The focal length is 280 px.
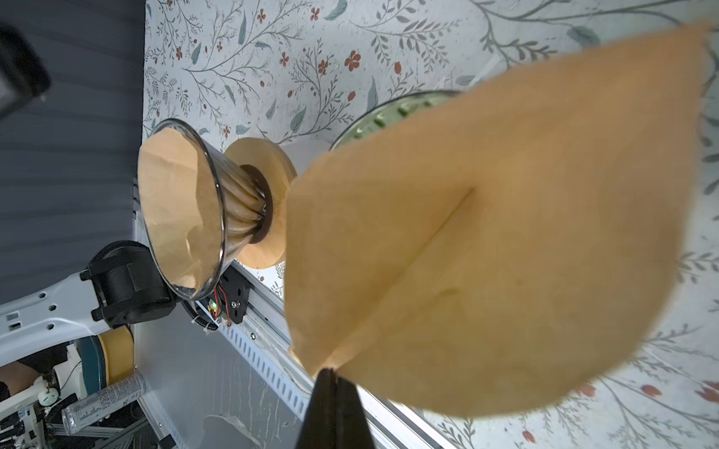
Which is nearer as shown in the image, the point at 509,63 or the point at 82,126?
the point at 509,63

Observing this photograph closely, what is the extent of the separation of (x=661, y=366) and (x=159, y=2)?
697 mm

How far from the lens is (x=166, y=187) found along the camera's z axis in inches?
7.09

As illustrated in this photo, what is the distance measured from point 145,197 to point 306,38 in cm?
21.5

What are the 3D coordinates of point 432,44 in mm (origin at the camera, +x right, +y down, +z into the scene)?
(56, -133, 228)

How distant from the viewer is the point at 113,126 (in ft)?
1.657

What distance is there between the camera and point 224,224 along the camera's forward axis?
0.149 m

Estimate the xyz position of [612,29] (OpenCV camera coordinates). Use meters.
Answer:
(0.147, -0.107, 0.177)

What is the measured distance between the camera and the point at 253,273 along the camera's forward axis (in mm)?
385

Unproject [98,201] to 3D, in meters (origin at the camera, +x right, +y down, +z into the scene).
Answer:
(-0.528, -0.044, 0.529)

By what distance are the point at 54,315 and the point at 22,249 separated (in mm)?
338

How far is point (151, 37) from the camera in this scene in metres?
0.454

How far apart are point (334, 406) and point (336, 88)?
0.267m

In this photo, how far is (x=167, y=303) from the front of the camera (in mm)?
351

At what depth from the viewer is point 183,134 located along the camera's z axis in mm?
154

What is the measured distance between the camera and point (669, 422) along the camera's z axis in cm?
18.7

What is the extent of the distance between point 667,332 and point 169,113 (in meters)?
0.618

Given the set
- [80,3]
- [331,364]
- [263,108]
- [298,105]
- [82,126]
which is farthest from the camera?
[82,126]

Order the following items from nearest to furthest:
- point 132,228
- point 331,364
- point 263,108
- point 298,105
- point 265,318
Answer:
point 331,364, point 298,105, point 263,108, point 265,318, point 132,228

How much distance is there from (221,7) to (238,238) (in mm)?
343

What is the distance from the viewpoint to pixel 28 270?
477mm

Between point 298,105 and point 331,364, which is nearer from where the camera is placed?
point 331,364

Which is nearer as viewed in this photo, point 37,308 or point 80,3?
point 37,308
